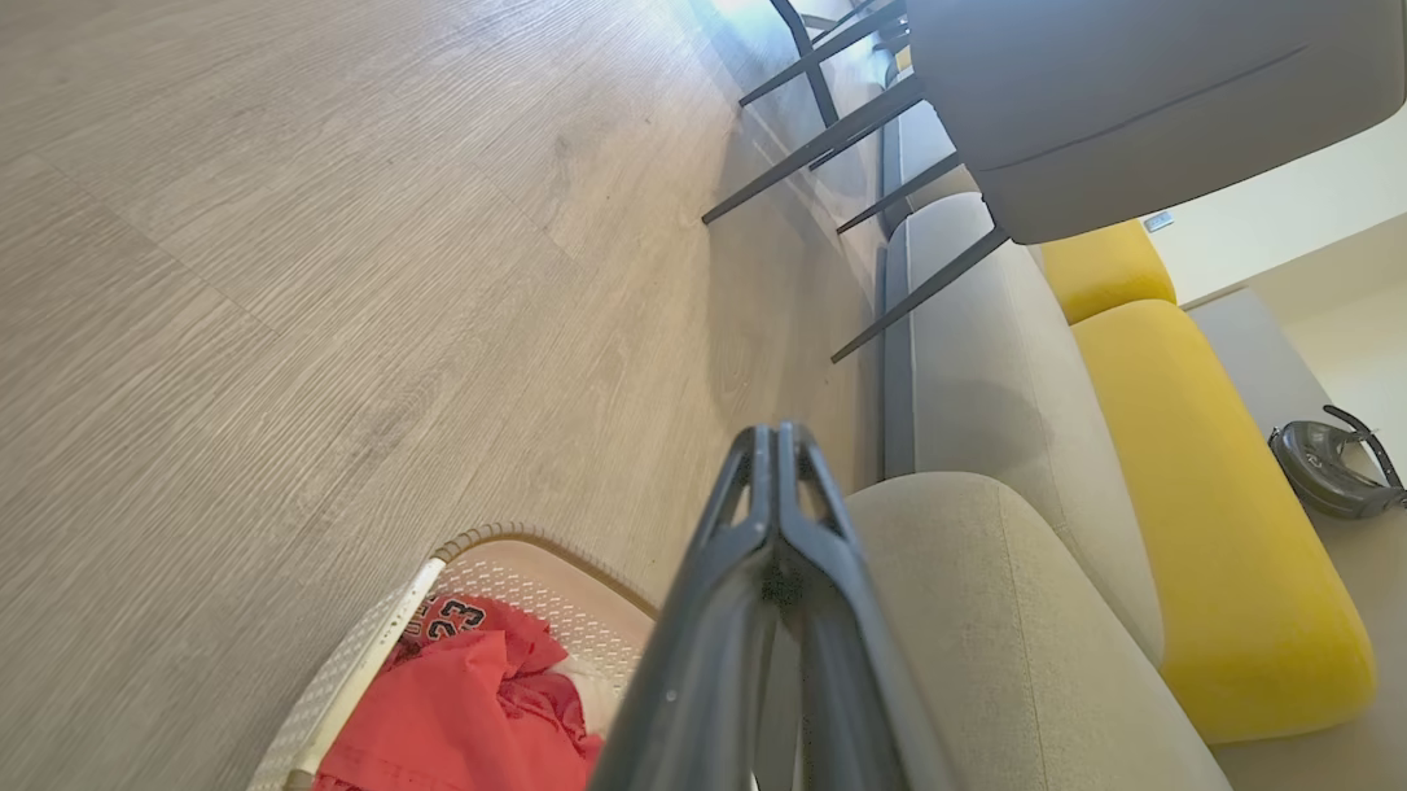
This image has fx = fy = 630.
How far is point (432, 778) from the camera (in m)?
0.372
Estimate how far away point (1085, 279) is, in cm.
215.6
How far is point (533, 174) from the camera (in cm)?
80.0
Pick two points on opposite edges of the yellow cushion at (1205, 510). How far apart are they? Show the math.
Physical size ≈ 119.2 cm
Endpoints: (1124, 306), (1295, 733)
Size in the image = √((1295 − 1124)² + (733 − 306)²) = 460 px
